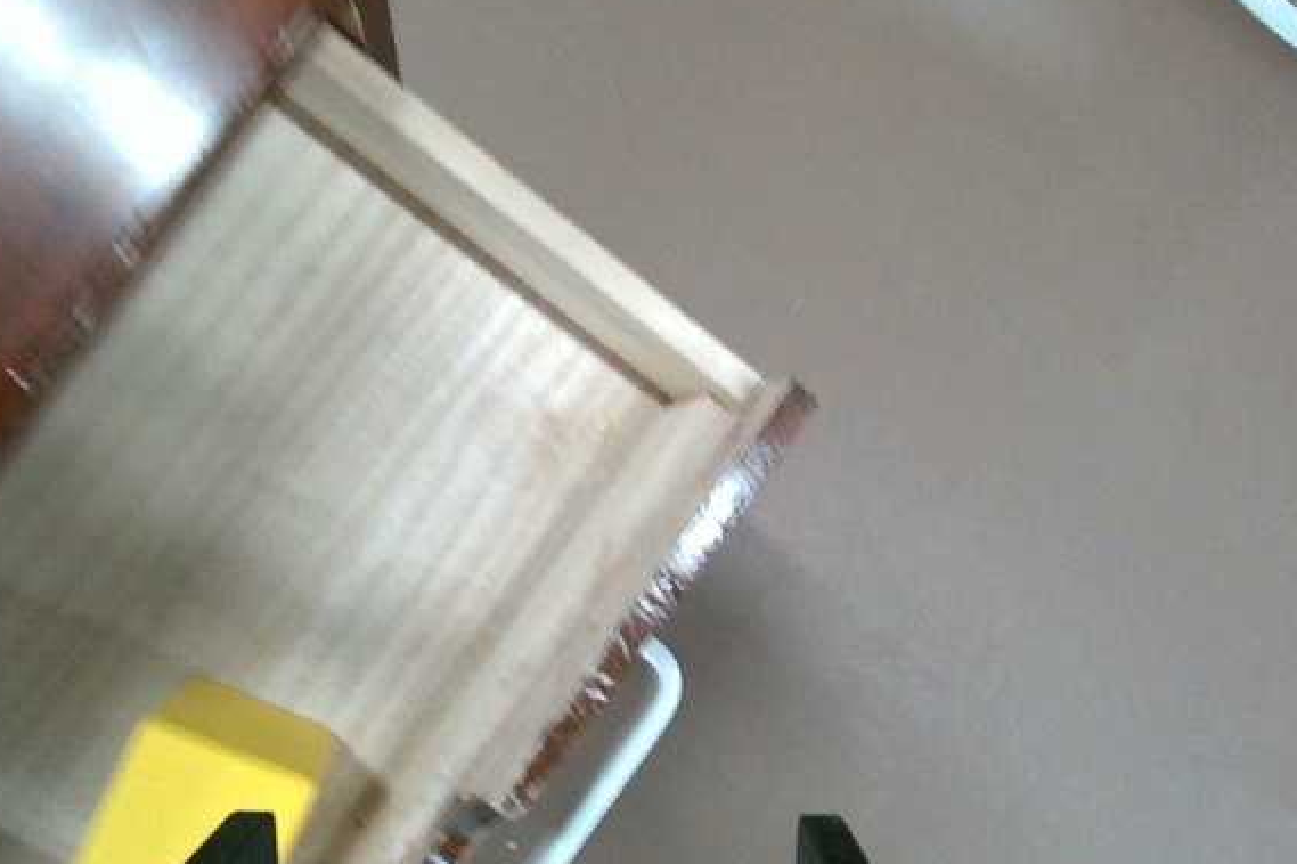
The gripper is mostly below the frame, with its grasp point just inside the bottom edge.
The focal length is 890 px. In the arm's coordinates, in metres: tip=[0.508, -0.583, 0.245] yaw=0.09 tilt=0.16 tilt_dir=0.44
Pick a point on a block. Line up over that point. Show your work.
Block: pixel (217, 751)
Where the gripper would land: (515, 756)
Offset right in the image ≈ -0.079 m
Offset up in the image ≈ 0.001 m
Image right, in the arm's axes = (cos(yaw), sin(yaw)) = (cos(0.09), sin(0.09)) = (0.996, 0.090)
Image up, in the arm's axes = (-sin(yaw), cos(yaw)) = (-0.090, 0.996)
Move = offset right × image right + offset up × image up = -0.079 × (0.996, 0.090) + 0.001 × (-0.090, 0.996) = (-0.079, -0.006) m
Target = tip + move = (0.508, -0.583) + (-0.079, -0.006) = (0.429, -0.589) m
Distance to move = √((-0.079)² + (-0.006)²) = 0.079 m
Lined up before moving (within 0.02 m)? 0.079 ≥ 0.02, so no
